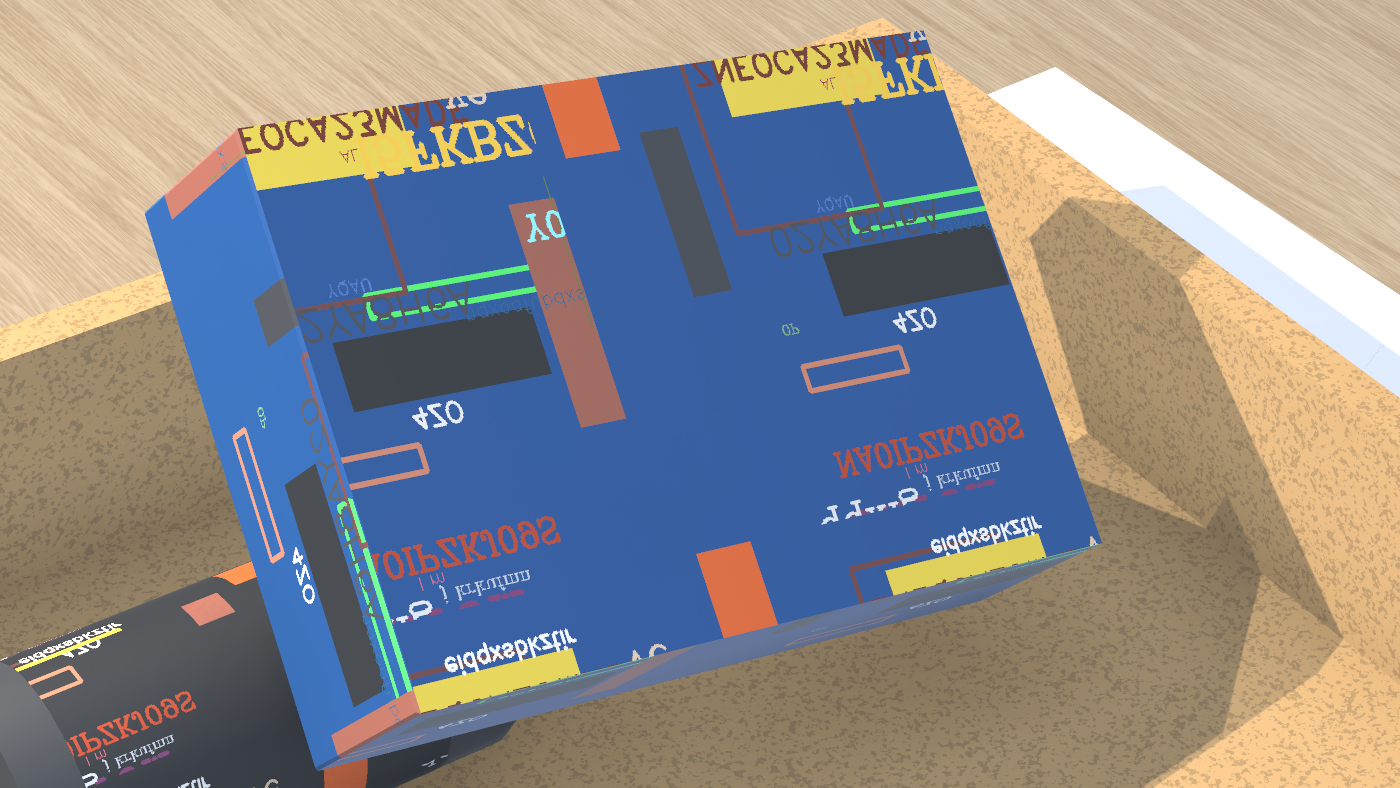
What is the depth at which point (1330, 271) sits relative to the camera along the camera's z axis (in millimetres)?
1164

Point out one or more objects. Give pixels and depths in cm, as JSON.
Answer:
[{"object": "box", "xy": [611, 382], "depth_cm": 91.2}]

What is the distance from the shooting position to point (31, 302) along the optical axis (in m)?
2.731

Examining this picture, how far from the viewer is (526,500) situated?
0.890 metres

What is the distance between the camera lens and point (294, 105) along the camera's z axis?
2.945 meters

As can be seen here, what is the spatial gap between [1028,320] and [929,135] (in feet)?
0.410

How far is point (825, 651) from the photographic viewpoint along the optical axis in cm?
101.4

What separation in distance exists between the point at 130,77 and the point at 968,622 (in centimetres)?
204.2

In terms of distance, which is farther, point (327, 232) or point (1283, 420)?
point (1283, 420)

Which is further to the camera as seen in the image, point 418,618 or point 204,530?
point 204,530

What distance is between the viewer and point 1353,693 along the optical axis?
3.291ft

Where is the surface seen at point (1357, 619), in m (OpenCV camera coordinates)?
(0.175, 0.060, 1.012)

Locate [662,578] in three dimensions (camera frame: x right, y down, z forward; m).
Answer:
(-0.009, 0.044, 0.902)

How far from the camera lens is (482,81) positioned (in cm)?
297.7

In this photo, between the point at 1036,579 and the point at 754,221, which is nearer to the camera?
the point at 754,221

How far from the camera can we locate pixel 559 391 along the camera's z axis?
2.966 feet

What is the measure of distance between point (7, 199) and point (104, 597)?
1.854 m

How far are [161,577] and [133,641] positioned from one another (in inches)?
4.87
